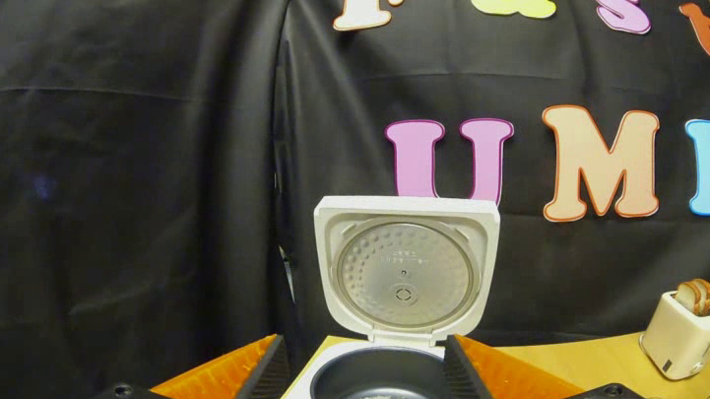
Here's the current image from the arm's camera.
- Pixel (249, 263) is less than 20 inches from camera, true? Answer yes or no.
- No.
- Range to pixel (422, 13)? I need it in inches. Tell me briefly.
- The camera sees pixel (422, 13) at a depth of 26.0 inches.
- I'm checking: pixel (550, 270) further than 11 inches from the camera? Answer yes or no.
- Yes.
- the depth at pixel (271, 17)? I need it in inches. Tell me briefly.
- By my estimate, pixel (271, 17) is 27.2 inches from the camera.
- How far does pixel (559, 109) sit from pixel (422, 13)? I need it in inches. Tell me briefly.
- distance from pixel (422, 13) to pixel (559, 109) is roughly 17.1 inches
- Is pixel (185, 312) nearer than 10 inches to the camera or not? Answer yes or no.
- No.
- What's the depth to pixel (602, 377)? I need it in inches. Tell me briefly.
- Looking through the camera, pixel (602, 377) is about 15.0 inches away.
